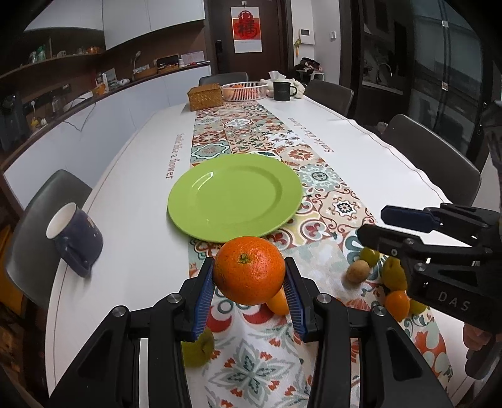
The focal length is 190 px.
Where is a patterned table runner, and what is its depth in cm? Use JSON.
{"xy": [260, 364], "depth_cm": 14.7}
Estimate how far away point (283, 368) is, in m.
0.142
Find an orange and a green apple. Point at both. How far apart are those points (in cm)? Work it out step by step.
Orange: pixel (250, 268), depth ≈ 9.3 cm
Green apple: pixel (197, 353), depth ≈ 13.0 cm
Offset in the image plane ≈ 10.3 cm
Depth offset = 13.0 - 9.3 = 3.7 cm
Total distance = √(offset in the image plane² + depth offset²) = √(10.3² + 3.7²) = 10.9 cm
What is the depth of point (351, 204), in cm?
29.3
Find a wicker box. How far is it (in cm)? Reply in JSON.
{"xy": [203, 97], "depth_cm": 75.8}
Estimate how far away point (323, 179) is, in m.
0.343
